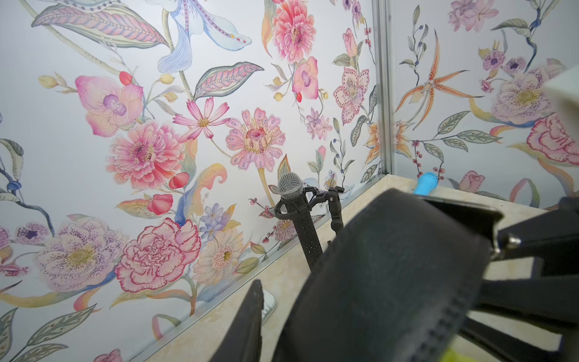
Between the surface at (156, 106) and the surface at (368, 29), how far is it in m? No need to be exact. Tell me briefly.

Looks like 0.62 metres.

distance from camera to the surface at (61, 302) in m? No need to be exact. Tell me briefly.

Close to 0.34 metres.

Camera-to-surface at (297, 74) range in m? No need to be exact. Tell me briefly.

About 0.51 metres.

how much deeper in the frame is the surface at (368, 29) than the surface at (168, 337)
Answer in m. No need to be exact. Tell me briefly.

0.19 metres farther.

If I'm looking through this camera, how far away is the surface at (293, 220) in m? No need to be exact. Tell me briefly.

Looks like 0.38 metres.

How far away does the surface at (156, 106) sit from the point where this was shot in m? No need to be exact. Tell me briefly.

About 0.36 metres from the camera.

